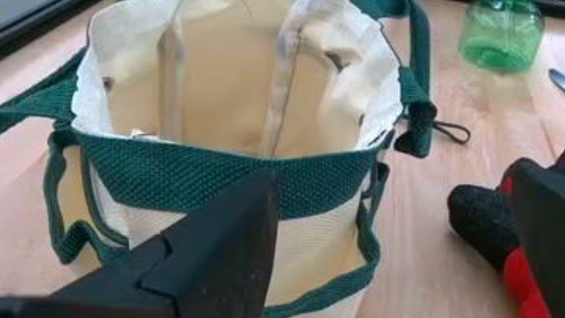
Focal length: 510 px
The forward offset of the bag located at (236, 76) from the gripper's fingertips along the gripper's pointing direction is 0.207 meters.
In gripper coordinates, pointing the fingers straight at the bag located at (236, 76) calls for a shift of 0.078 meters to the left and 0.043 meters down.
